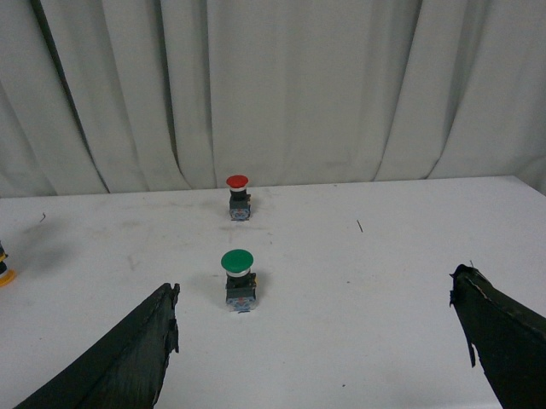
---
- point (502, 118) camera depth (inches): 25
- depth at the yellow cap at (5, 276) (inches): 19
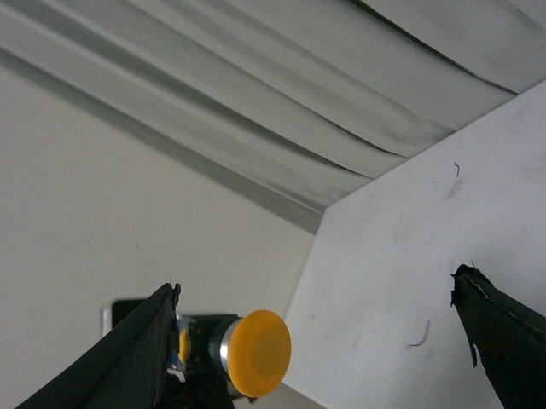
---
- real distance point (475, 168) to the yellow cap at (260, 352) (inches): 18
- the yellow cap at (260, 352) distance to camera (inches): 6
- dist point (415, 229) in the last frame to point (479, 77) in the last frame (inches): 10
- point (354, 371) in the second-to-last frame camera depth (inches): 14
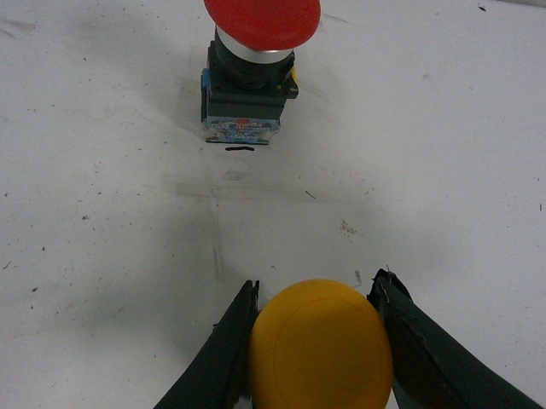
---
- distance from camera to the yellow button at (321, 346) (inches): 3
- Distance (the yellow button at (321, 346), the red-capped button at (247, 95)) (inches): 4
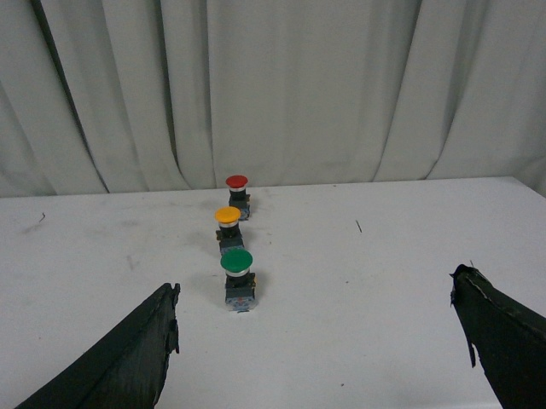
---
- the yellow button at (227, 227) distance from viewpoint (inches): 19
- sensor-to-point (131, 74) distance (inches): 22
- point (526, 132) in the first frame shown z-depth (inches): 26
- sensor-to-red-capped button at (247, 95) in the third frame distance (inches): 5
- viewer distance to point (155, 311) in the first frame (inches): 3
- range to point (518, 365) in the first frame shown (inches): 3
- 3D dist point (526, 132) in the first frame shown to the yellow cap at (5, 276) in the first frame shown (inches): 37
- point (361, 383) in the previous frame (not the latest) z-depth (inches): 3
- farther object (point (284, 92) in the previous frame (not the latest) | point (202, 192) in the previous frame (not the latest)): point (202, 192) in the previous frame (not the latest)
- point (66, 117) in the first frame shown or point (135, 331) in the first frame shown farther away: point (66, 117) in the first frame shown
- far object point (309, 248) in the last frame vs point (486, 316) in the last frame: point (309, 248) in the last frame
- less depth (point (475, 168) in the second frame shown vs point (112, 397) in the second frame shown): point (112, 397) in the second frame shown
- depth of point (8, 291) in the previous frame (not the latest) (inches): 5
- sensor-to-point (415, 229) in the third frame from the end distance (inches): 22
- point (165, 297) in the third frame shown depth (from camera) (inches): 6
